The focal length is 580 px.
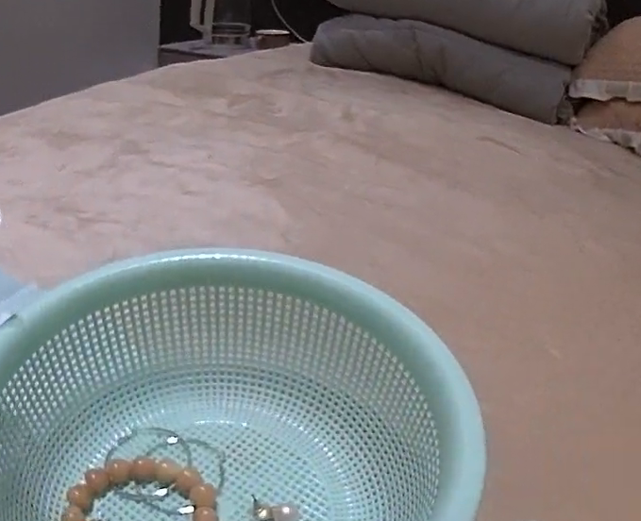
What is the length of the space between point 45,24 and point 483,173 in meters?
1.75

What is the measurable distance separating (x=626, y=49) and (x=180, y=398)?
1.19 metres

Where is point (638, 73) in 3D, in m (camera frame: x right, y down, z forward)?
(0.655, -0.420, 1.041)

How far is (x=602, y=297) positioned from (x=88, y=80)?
206.8 cm

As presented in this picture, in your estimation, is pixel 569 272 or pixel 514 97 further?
pixel 514 97

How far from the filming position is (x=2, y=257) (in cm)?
42.2

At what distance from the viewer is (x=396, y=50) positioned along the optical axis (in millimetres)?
1245

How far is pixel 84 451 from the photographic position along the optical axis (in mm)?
261

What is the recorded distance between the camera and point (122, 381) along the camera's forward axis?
11.24 inches

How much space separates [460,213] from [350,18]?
0.91 meters

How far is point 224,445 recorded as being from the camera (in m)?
0.28

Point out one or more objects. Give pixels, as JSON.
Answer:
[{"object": "mint-green mesh basket", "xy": [463, 411]}, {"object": "orange bead bracelet", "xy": [138, 481]}]

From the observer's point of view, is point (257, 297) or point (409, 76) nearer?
point (257, 297)

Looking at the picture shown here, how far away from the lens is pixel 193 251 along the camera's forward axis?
290 millimetres

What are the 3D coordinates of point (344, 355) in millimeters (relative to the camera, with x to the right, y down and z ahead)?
(12, 46, 282)

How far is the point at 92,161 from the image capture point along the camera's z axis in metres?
0.63

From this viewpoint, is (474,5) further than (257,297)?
Yes

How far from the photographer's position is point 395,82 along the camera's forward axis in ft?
4.05
